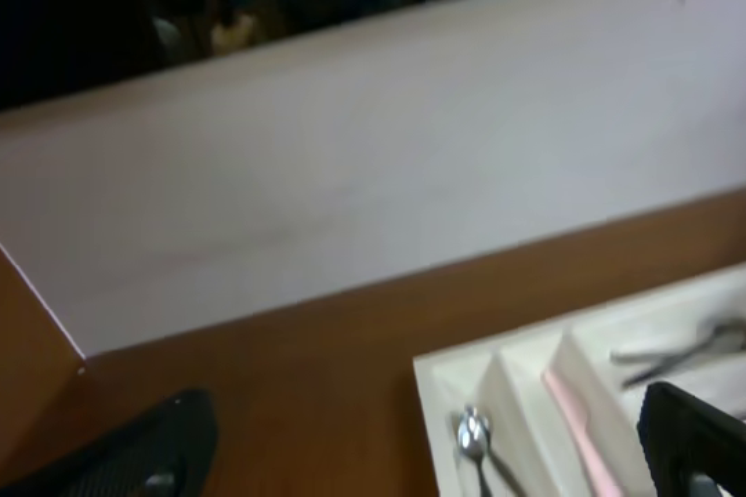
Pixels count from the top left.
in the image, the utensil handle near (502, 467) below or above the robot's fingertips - Below.
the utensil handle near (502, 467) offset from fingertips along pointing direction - 0.215 metres.
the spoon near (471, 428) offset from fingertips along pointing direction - 0.246 metres.
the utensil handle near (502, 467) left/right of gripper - Right.
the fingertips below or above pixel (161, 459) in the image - Above.
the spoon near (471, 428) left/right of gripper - Right.
